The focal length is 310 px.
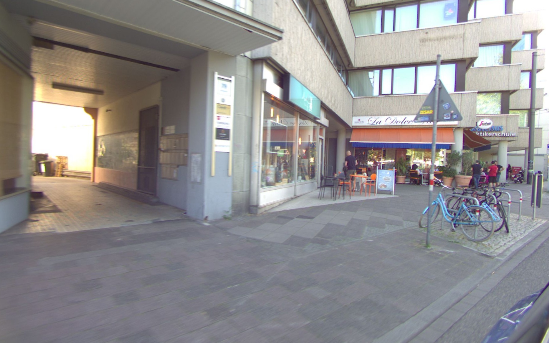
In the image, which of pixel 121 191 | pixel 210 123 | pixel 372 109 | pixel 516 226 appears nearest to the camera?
pixel 210 123

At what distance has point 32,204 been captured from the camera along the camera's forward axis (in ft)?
22.9

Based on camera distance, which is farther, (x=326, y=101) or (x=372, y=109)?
(x=372, y=109)

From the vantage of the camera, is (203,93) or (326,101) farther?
(326,101)

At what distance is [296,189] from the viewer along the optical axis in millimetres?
10333

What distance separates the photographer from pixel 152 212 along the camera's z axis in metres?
7.25

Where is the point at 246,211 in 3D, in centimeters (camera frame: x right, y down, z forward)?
(-68, 91, 739)

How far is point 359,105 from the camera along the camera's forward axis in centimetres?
2057

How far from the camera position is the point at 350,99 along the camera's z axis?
19.2 m

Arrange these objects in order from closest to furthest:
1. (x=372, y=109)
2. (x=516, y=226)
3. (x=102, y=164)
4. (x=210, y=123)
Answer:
(x=210, y=123)
(x=516, y=226)
(x=102, y=164)
(x=372, y=109)

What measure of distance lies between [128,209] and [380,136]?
53.4 feet

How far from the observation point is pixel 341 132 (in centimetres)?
2149

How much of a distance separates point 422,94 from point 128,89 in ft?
54.7

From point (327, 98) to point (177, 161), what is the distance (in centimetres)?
733

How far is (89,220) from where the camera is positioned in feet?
19.8

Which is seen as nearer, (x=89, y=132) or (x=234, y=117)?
(x=234, y=117)

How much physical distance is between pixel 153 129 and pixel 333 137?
15.4m

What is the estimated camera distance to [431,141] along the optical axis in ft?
60.7

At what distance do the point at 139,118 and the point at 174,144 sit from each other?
9.01 ft

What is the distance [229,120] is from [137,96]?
18.4 ft

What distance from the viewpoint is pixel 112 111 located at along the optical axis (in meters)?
13.1

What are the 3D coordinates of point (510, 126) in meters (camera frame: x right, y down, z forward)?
(18.96, -3.47, 25.62)

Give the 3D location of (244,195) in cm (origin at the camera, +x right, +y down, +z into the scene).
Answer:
(-70, 54, 728)
